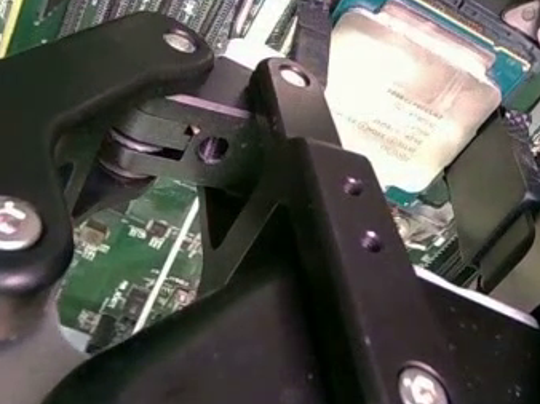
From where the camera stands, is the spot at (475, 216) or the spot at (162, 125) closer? spot at (162, 125)
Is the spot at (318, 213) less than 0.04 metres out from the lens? No
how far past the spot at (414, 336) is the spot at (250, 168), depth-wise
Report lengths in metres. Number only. 0.043
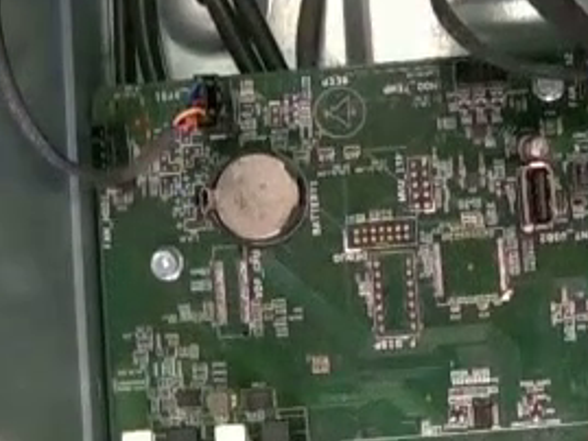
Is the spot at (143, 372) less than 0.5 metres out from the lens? Yes
